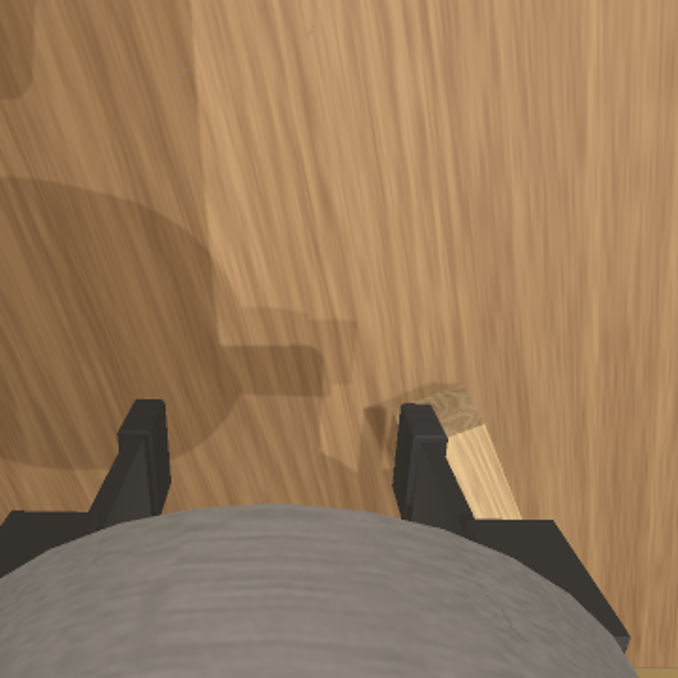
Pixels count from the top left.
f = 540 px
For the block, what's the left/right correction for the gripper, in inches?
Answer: 2.1 in to the right.
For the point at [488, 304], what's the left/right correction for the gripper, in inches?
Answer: 2.4 in to the right.
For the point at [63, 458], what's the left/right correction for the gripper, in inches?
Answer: 3.0 in to the left.
